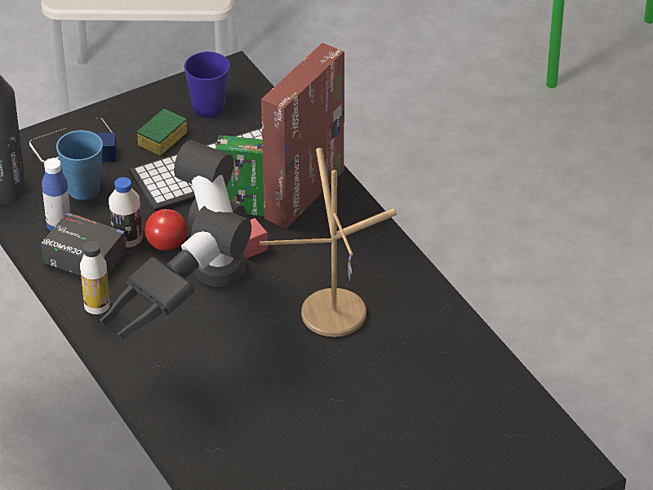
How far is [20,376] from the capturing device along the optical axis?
196.70 inches

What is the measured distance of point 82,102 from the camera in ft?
18.66

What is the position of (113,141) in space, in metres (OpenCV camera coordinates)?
(-0.414, -0.201, 4.454)

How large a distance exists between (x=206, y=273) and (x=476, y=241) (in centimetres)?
125.6

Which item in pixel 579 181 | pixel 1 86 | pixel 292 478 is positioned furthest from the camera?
pixel 579 181

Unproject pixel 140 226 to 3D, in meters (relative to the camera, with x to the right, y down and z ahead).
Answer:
(-0.348, -0.034, 4.286)

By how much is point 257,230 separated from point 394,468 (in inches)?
23.62

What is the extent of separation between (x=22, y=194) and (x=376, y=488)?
1000 mm

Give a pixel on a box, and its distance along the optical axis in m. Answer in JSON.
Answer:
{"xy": [301, 130], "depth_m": 4.224}

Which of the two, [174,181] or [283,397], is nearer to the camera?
[283,397]

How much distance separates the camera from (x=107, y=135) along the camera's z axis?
4.47 meters

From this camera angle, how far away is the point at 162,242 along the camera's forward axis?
4243mm

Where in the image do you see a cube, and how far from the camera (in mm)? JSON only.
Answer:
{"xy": [108, 146], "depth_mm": 4446}

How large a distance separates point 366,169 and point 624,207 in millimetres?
620

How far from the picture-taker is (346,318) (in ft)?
13.56

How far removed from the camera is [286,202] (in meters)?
4.29

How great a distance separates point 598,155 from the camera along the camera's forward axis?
5536mm

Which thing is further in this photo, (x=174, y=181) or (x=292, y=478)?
(x=174, y=181)

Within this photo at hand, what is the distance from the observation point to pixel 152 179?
441.3 cm
